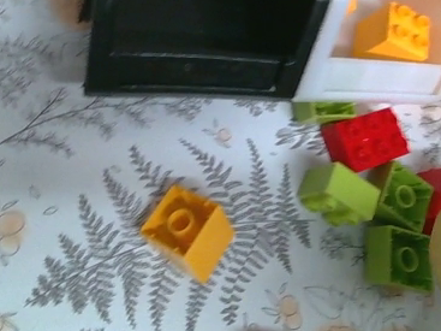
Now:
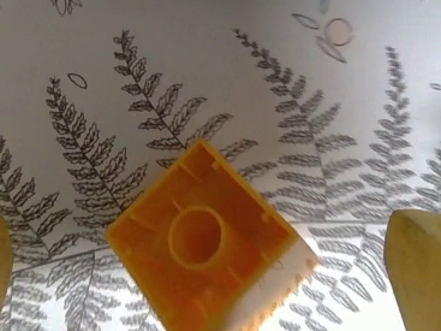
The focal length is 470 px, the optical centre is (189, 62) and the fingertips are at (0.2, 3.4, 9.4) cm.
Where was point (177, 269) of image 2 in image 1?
[172, 235]
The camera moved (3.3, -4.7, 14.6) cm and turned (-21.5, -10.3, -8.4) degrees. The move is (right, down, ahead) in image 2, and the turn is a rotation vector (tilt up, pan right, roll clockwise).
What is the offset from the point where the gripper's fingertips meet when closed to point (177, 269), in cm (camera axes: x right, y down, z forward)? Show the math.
Same point in image 1: (172, 235)
Lens distortion: small
Without the rotation = (172, 235) rotated by (21.5, 10.3, 8.4) degrees = (245, 54)
Disparity in y = 54 - 269 = -215 px
Pixels from centre = 54 - 62 = -8 px
Depth = (focal length * move down - pixels from centre * move ahead) / disparity = (470 * (-4.7) - (-8) * 14.6) / (-215) = (-2209 - (-116.8)) / (-215) = -2092.2 / (-215) = 9.7 cm
Right of the camera = (x - centre x) * depth / focal length = (177 - 189) * 9.7 / 470 = -0.2 cm
Down from the camera = (y - centre y) * depth / focal length = (269 - 62) * 9.7 / 470 = 4.3 cm
Offset = (right, down, depth) - fingertips = (-0.2, 4.3, 9.7) - (0.2, 3.4, 9.4) = (-0.4, 0.9, 0.3) cm
Between the fingers? yes
